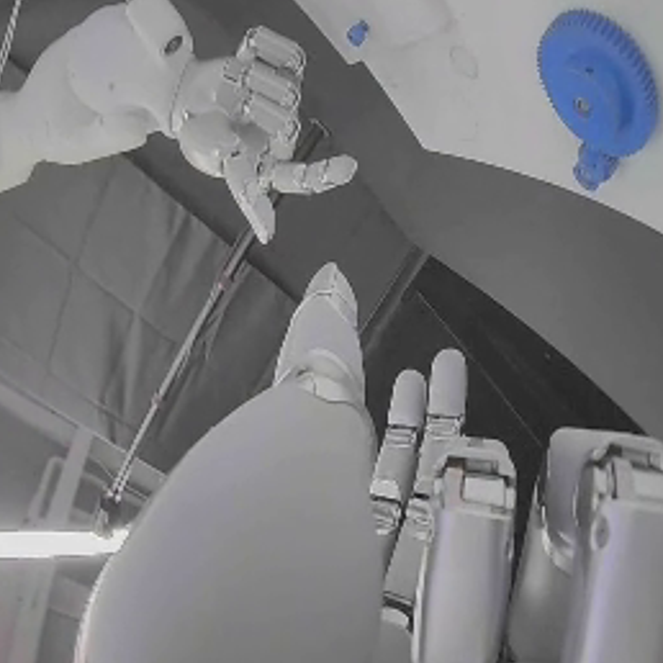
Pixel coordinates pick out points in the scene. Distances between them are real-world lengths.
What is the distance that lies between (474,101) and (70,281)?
1.21 metres

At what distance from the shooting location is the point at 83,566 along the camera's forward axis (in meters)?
1.44

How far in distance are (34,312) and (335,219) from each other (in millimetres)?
1086

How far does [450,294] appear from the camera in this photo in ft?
3.24

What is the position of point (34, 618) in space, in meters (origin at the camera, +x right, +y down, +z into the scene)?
(-1.389, 1.018, 1.009)

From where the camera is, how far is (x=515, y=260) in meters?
0.39

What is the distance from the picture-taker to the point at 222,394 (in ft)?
4.09

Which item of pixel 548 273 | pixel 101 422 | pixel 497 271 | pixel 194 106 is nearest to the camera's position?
pixel 194 106

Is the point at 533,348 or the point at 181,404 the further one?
the point at 181,404

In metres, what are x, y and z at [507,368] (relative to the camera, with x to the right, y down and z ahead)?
(0.430, 0.060, 0.798)

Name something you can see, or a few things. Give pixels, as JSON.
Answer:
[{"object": "gear", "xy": [597, 78]}]

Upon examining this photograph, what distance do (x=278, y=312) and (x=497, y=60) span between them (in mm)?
1120

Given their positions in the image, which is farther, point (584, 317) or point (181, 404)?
point (181, 404)

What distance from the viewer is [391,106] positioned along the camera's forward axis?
39.4 centimetres

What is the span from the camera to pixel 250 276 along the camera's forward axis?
1.20 m

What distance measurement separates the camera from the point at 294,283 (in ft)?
4.12

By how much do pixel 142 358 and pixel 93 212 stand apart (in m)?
0.45

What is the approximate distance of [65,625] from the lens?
1.10 m
